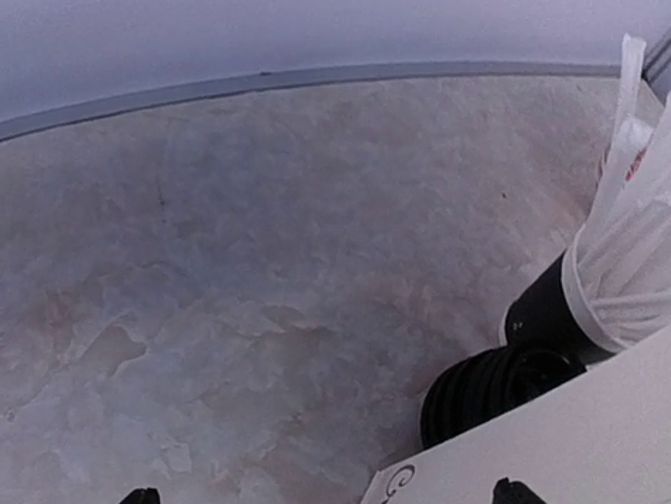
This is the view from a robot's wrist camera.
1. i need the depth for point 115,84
roughly 38.8 cm
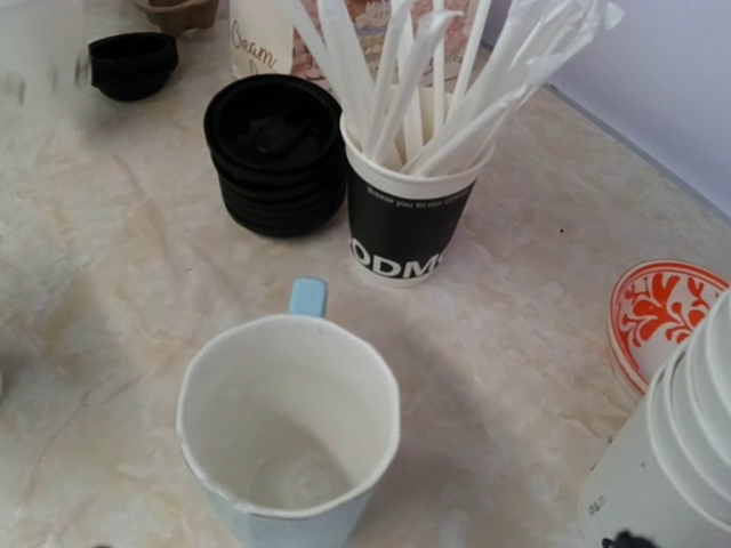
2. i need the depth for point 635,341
roughly 35.3 cm
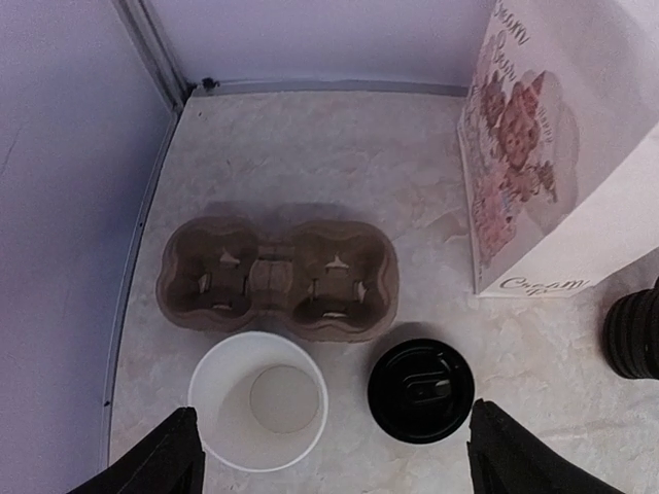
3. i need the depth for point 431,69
roughly 44.3 cm
